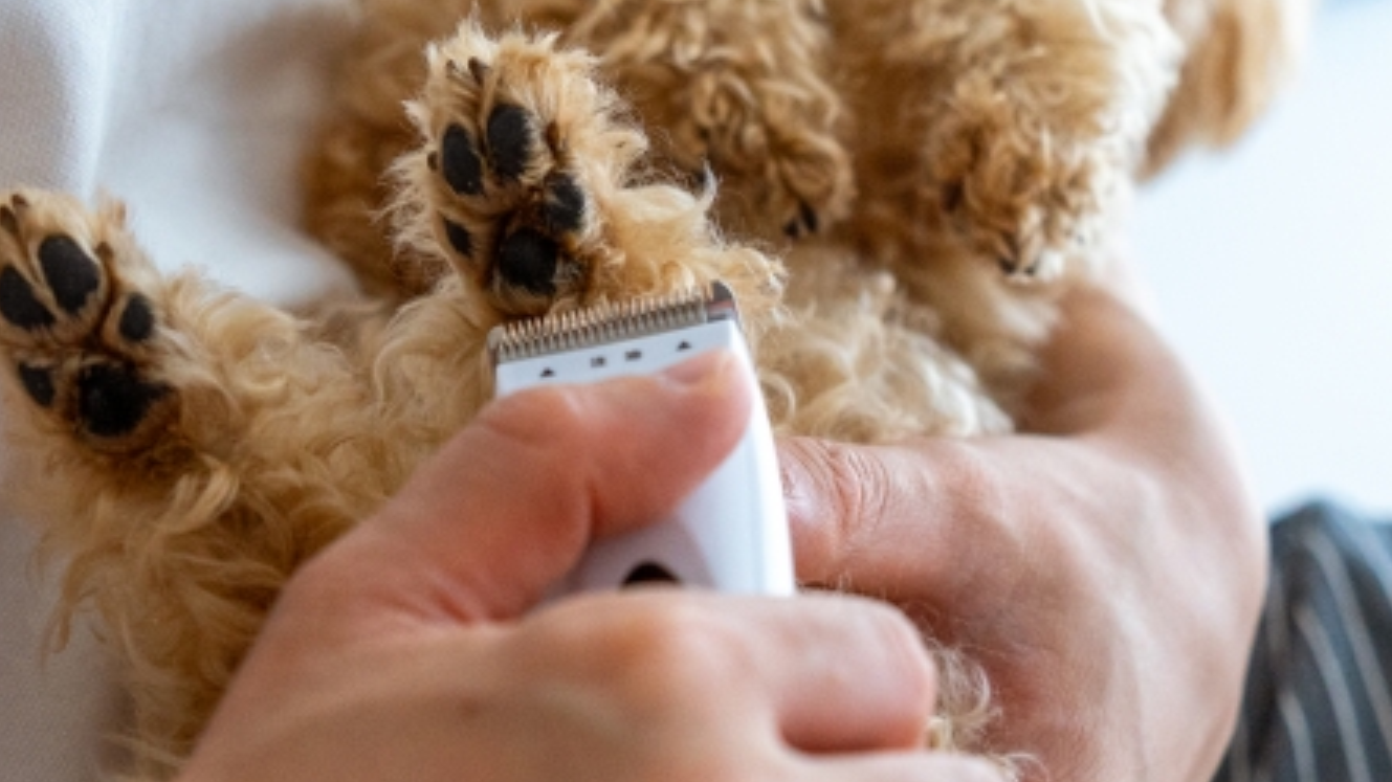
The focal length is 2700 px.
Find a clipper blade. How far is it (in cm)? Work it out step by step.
Position in the image: (608, 325)
Opposite edges: (488, 347), (736, 299)
Size in pixels = √((736 - 488)² + (347 - 299)²) = 253 px
Actual size ≈ 4.1 cm
Depth = focal length · actual size / size in pixels = 2700 · 4.1 / 253 = 43.8 cm
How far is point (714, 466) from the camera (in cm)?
40.8
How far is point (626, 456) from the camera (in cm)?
40.2
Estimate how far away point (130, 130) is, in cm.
54.6
